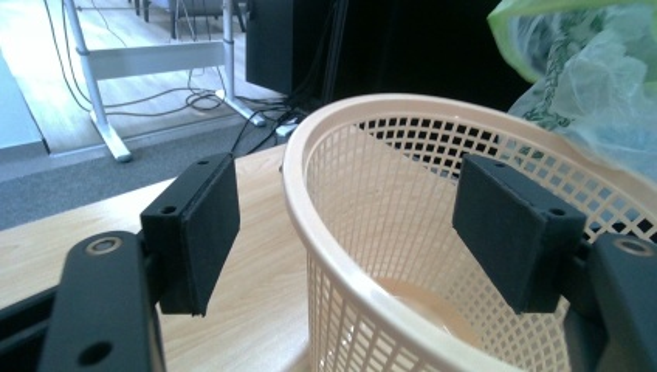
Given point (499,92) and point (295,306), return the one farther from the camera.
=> point (499,92)
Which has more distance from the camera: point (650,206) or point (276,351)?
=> point (276,351)
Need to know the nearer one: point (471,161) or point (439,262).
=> point (471,161)
